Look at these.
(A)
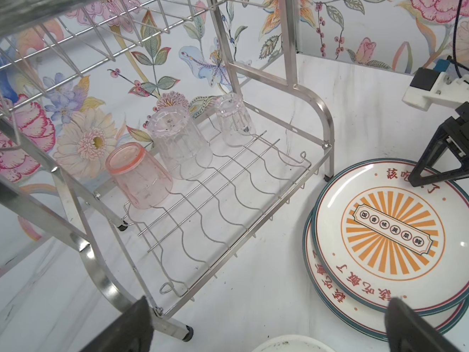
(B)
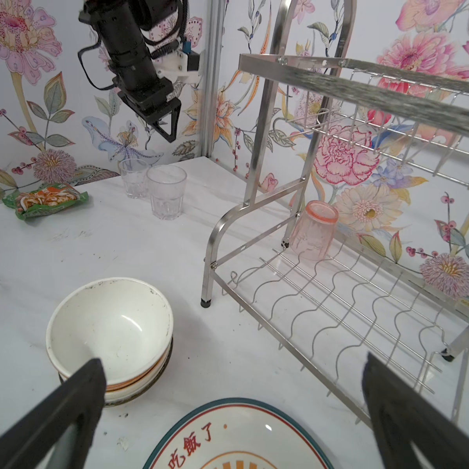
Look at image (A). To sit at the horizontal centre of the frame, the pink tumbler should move right.
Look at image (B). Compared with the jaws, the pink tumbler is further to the right in the image.
